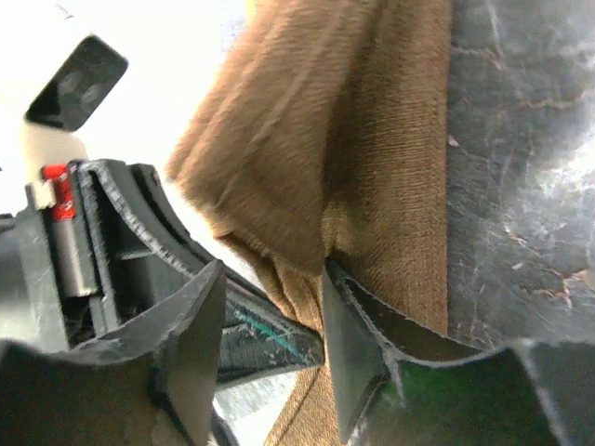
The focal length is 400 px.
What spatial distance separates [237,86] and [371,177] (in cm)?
4.9

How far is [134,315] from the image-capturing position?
15.7cm

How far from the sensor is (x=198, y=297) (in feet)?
0.343

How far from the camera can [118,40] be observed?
15.66 inches

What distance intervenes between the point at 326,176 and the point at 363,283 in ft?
0.122

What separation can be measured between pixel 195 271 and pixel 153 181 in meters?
0.058

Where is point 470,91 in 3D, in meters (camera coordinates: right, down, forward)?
(0.045, -0.034, 0.106)

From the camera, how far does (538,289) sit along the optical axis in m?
0.100

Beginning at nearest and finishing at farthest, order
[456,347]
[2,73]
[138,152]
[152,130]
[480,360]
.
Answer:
[480,360], [456,347], [2,73], [152,130], [138,152]

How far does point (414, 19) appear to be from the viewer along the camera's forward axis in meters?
0.105

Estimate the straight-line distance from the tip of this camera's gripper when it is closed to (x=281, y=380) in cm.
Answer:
10.8

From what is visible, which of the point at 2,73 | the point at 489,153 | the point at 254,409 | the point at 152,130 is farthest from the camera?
the point at 152,130

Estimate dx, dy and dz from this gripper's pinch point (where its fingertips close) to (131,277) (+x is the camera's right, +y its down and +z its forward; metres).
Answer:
(-0.058, 0.005, 0.009)

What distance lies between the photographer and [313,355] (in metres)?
0.170

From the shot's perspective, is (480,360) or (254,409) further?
(254,409)

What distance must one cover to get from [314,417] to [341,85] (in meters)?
0.126

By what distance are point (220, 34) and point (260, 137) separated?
145mm

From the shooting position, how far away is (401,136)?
11.3 centimetres

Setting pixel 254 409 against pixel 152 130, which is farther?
pixel 152 130

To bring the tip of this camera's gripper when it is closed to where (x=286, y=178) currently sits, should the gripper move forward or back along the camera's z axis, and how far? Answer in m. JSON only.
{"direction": "back", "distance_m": 0.036}

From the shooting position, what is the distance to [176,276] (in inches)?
6.28

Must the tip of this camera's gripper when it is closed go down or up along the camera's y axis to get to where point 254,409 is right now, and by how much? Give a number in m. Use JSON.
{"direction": "down", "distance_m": 0.110}

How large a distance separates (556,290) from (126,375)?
0.313 feet

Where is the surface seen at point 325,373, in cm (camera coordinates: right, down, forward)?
(1.2, 6.3, 16.8)

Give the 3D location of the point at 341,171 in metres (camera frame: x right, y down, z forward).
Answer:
(0.014, -0.016, 0.129)

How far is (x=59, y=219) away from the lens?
142mm

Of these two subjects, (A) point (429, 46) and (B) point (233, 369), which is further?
(B) point (233, 369)
